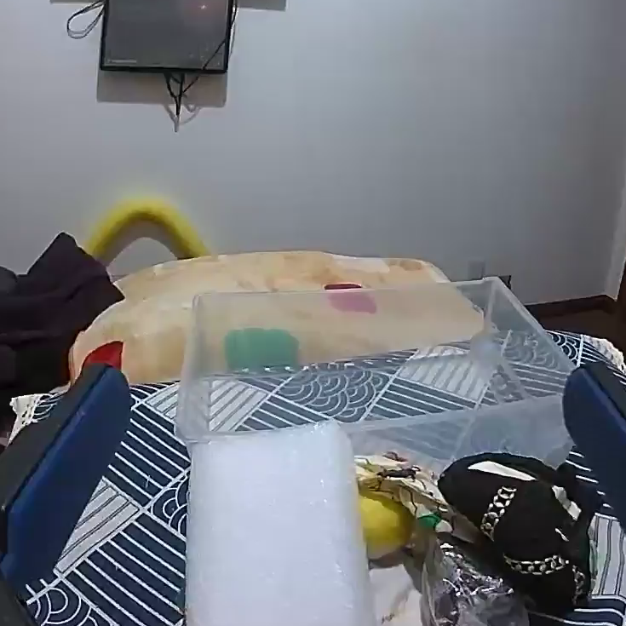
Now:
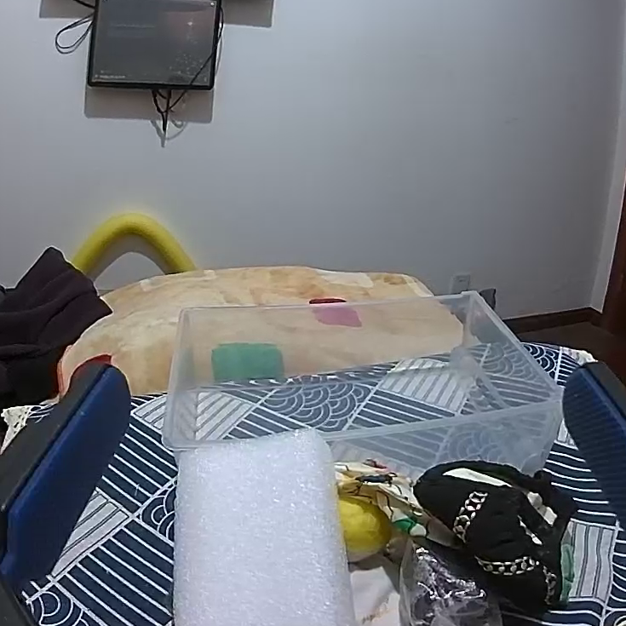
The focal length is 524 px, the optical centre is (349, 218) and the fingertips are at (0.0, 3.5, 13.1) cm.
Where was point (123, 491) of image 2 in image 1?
[133, 483]
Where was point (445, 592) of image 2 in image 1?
[470, 589]
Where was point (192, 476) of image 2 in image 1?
[207, 469]
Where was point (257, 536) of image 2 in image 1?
[273, 533]
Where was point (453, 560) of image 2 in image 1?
[479, 558]
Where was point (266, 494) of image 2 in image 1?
[283, 490]
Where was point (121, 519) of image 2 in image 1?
[131, 512]
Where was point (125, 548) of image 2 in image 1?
[136, 542]
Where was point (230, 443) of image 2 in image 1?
[245, 434]
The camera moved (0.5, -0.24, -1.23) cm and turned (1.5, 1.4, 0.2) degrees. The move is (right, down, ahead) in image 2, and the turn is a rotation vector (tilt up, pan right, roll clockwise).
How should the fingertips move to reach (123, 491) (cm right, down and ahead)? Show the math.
Same point in image 1: (133, 483)
Lens distortion: too large to triangulate
Estimated depth: about 29.3 cm
Right of the camera: about -15.2 cm
Down from the camera: about 18.3 cm
From the fingertips = (right, down, depth) - fingertips = (-15.2, 18.3, 29.3) - (0.0, 3.5, 13.1) = (-15.2, 14.8, 16.2) cm
If I closed now, would that point be between the fingertips? no
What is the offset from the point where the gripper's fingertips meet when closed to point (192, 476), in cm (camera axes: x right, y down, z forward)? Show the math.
Same point in image 1: (207, 469)
Lens distortion: too large to triangulate
Estimated depth: about 23.3 cm
Right of the camera: about -7.9 cm
Down from the camera: about 13.0 cm
From the fingertips = (right, down, depth) - fingertips = (-7.9, 13.0, 23.3) - (0.0, 3.5, 13.1) = (-7.9, 9.5, 10.2) cm
If I closed now, would that point be between the fingertips? no
